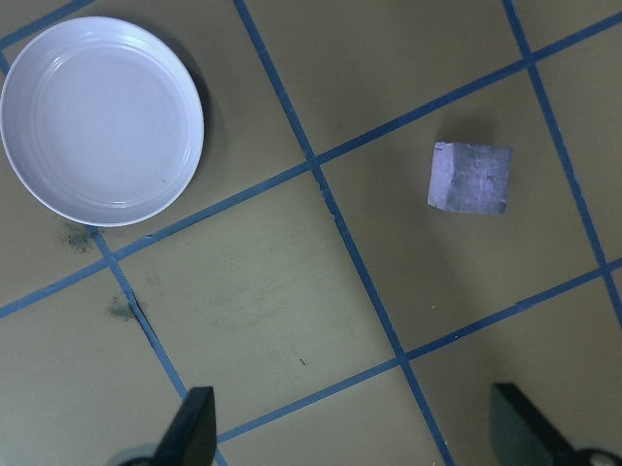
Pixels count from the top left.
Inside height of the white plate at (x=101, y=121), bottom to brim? 2.1 cm.
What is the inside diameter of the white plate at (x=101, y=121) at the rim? 18.9 cm.
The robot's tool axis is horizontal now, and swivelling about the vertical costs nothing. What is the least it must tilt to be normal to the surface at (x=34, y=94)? 58°.
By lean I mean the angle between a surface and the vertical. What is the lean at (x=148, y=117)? 89°.
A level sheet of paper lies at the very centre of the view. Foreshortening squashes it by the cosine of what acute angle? 10°.
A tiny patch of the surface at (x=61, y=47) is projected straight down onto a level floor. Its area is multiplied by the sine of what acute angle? 51°.
